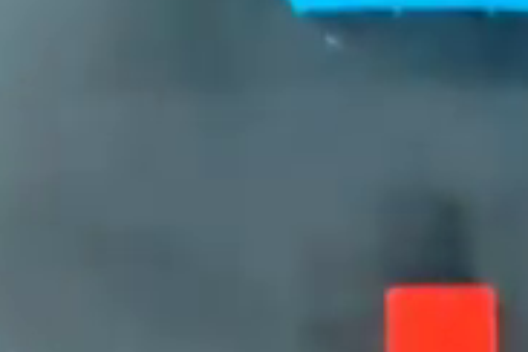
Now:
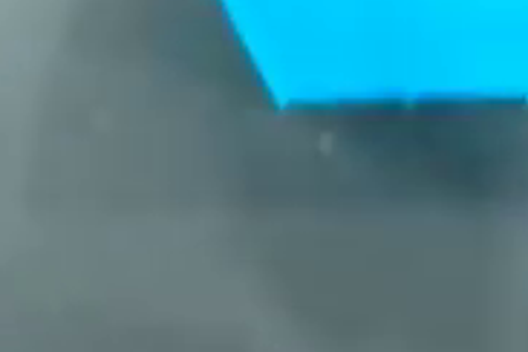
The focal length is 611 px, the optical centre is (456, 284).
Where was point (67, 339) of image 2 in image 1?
[121, 192]
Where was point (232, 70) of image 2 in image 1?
out of view
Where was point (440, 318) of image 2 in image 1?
[415, 171]
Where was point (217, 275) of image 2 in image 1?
[247, 139]
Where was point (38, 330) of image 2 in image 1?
[96, 187]
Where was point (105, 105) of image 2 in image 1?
[154, 12]
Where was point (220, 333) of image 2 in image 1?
[247, 182]
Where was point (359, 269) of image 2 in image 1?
[356, 134]
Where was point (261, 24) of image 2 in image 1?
out of view
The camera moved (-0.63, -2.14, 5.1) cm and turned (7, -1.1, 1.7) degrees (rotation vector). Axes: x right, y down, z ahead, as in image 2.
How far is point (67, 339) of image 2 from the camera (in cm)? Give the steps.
Match in image 1: (121, 192)
Lens distortion: too large to triangulate
Depth by eye ≈ 15.0 cm
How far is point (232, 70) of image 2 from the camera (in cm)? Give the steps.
Match in image 1: out of view, so can't triangulate
Depth by eye ≈ 17.0 cm
